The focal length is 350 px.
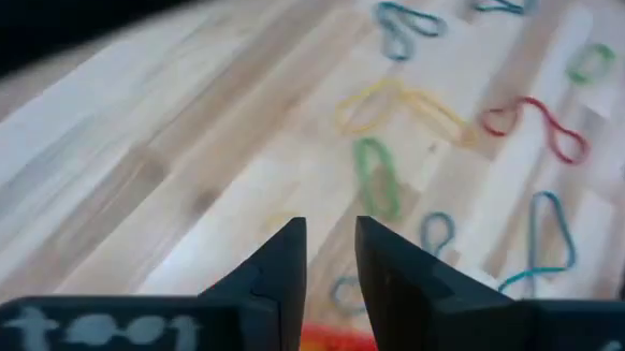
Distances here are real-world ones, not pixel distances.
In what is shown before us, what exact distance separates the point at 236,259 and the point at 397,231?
5.22 inches

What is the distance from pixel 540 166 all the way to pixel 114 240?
0.384 metres

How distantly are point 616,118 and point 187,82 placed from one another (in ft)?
1.499

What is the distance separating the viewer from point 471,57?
387 millimetres

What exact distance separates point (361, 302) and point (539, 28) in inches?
15.80

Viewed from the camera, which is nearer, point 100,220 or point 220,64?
point 100,220

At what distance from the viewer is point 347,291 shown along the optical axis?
0.871 ft

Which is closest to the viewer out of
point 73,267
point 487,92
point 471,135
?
point 73,267

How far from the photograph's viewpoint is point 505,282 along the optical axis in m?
0.290

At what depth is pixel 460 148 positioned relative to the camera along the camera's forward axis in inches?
13.19

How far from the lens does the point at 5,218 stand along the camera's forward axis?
0.242 m

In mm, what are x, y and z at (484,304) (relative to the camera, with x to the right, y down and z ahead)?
(28, 21, 58)

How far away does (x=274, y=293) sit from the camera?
6.1 cm

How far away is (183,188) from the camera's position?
27.3 cm

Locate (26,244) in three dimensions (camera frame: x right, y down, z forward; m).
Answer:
(-0.202, 0.049, 0.238)

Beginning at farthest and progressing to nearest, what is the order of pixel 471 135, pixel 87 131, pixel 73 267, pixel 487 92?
pixel 487 92, pixel 471 135, pixel 87 131, pixel 73 267

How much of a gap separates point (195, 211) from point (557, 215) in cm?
32.2

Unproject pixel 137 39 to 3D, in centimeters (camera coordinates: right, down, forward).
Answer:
(-16.5, -12.9, 32.0)

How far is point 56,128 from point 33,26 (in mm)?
113

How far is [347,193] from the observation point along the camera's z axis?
0.297 m

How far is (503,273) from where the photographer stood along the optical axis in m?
0.293

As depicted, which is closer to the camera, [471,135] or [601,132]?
[471,135]
